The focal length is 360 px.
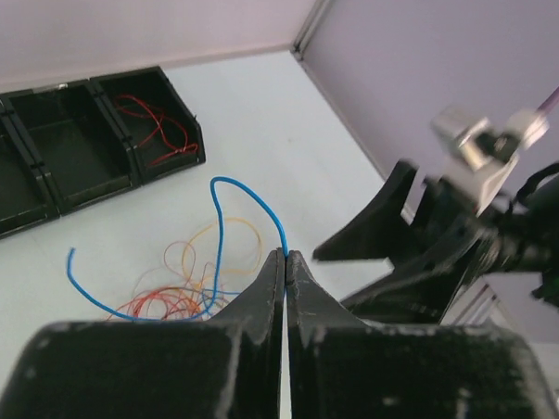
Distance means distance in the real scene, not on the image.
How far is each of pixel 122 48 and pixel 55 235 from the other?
0.38 meters

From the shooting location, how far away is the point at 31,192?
20.95 inches

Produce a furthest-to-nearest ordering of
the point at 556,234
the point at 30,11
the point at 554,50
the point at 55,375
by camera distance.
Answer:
the point at 554,50 > the point at 30,11 > the point at 556,234 > the point at 55,375

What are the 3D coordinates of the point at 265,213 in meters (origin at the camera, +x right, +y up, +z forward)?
(-0.026, -0.008, 0.688)

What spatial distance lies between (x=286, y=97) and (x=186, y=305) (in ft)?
1.77

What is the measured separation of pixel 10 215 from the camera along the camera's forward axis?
0.47 metres

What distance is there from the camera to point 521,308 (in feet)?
2.61

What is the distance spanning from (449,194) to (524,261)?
0.10 m

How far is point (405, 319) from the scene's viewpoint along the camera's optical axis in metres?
0.28

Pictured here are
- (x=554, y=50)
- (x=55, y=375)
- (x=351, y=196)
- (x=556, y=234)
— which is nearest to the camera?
(x=55, y=375)

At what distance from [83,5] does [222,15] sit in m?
0.28

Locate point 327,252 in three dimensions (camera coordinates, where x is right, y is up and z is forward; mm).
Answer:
(46, -41, 345)

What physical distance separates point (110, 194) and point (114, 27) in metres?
0.31

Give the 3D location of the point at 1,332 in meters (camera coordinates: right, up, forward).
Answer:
(-0.345, -0.152, 0.454)

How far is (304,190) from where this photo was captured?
753mm

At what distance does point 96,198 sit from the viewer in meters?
0.55

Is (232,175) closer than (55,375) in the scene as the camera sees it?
No

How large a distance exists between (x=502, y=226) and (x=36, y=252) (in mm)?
568

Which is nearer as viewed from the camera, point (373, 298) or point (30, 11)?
point (373, 298)

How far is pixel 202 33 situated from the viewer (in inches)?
30.45

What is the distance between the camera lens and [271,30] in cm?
89.6

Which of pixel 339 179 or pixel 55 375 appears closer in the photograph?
pixel 55 375

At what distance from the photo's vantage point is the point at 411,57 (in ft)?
2.58
